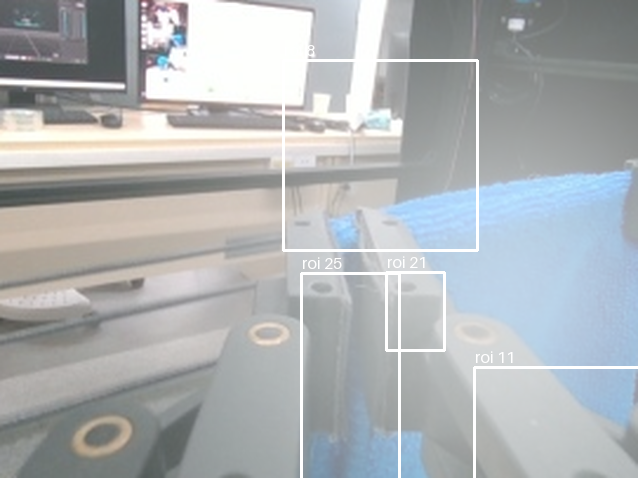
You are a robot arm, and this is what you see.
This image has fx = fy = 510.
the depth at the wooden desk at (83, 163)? 120.6 cm
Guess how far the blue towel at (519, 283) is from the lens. 14.2 cm
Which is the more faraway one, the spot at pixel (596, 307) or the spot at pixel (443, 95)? the spot at pixel (443, 95)
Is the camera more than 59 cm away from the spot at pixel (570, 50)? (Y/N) Y
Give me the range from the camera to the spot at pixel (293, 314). 7.8 cm
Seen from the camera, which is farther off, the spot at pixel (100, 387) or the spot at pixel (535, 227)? the spot at pixel (100, 387)
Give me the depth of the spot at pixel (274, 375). 6.1 cm
